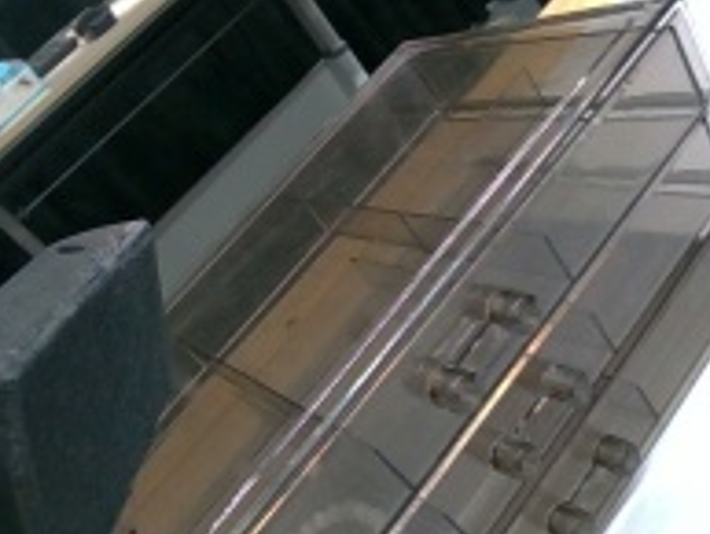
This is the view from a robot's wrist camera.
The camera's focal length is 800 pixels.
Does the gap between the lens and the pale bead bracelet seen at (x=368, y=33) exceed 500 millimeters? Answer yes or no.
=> I don't see any pale bead bracelet in this image.
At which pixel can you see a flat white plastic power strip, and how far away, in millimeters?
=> I'd need a view that shows the flat white plastic power strip, and this one doesn't.
